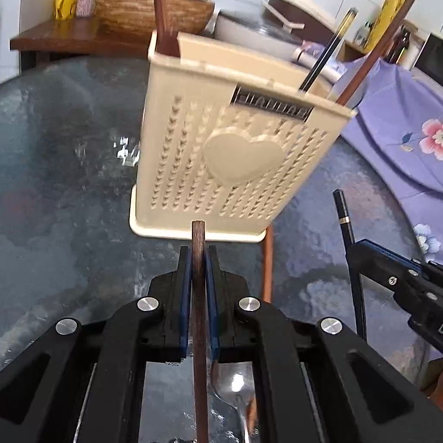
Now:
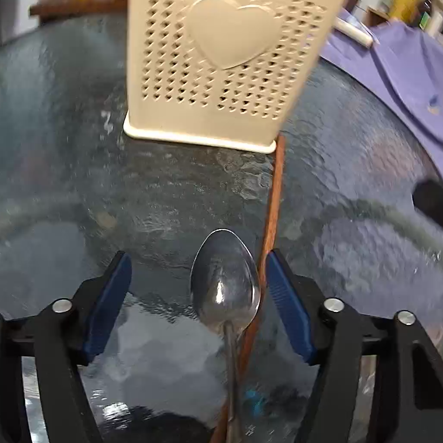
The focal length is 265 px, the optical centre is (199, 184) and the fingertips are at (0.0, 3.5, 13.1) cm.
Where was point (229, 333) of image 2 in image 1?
[239, 402]
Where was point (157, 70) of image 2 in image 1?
[167, 186]
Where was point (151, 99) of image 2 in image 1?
[159, 207]
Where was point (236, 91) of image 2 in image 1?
[237, 200]
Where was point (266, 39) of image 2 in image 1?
[271, 163]
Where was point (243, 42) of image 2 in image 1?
[250, 165]
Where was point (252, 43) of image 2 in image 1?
[258, 166]
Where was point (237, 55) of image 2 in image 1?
[243, 175]
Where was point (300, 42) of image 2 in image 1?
[300, 162]
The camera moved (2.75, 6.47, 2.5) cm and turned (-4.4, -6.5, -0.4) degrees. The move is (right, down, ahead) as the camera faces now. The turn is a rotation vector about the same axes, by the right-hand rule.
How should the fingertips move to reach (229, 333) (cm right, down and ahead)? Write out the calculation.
Same point in image 1: (239, 402)
Lens distortion: too large to triangulate
Depth: about 11.5 cm
Right of the camera: about 1.4 cm
Down from the camera: about 7.3 cm
From the fingertips = (right, down, depth) - fingertips = (1.4, 7.3, 11.5) - (0.0, 3.5, 13.1) = (1.4, 3.8, -1.6) cm
Is that point where the fingertips would close? no
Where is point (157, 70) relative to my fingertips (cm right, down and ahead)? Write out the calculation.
Same point in image 1: (167, 186)
Lens distortion: too large to triangulate
Depth: about 16.8 cm
Right of the camera: about -2.9 cm
Down from the camera: about -7.9 cm
From the fingertips = (right, down, depth) - fingertips = (-2.9, -7.9, 16.8) - (0.0, 3.5, 13.1) = (-2.9, -11.4, 3.7) cm
Is that point where the fingertips would close? no
